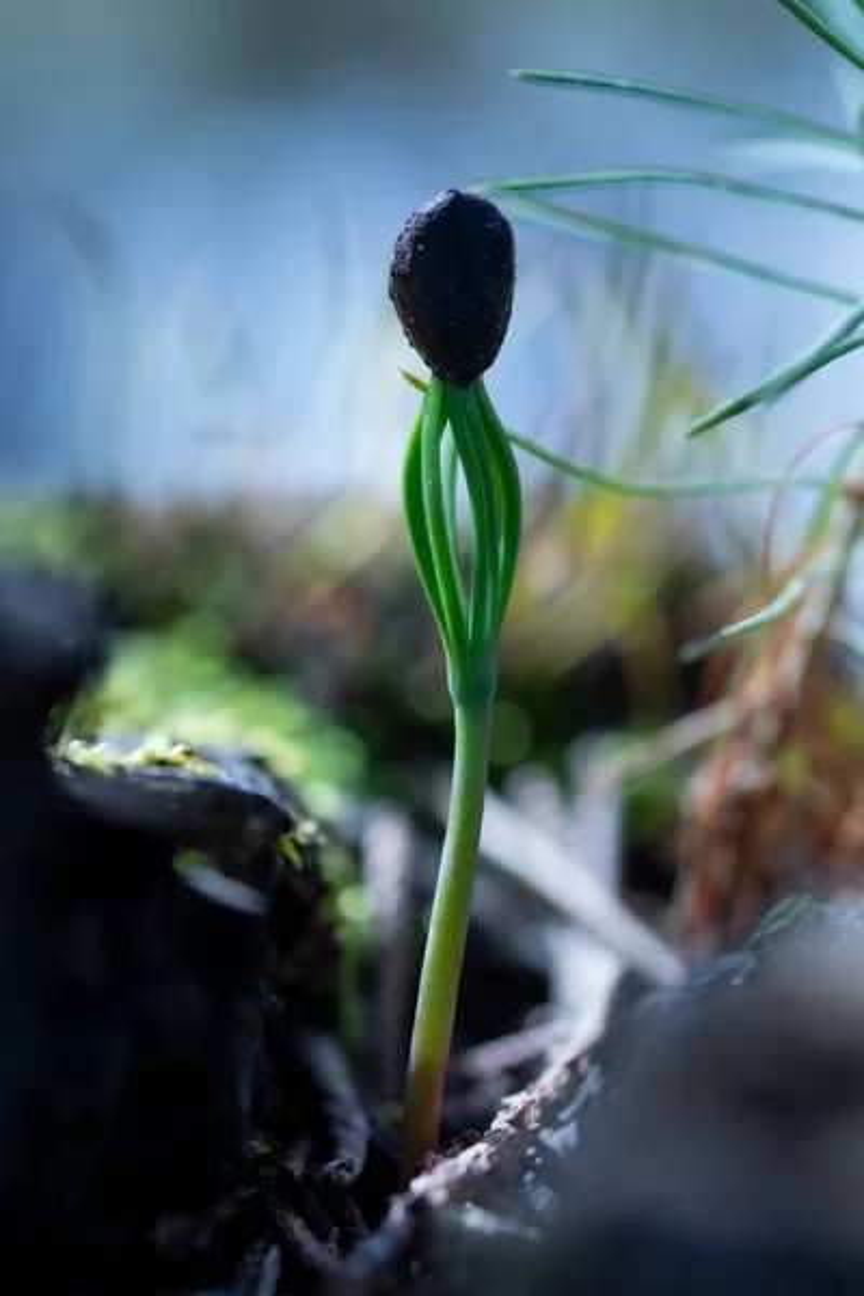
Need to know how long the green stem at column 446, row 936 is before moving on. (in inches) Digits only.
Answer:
0.9
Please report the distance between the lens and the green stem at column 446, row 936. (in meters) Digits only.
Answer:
0.093
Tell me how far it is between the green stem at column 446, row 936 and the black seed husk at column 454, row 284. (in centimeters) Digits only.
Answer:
3.0
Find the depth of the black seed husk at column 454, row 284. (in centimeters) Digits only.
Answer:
8.7
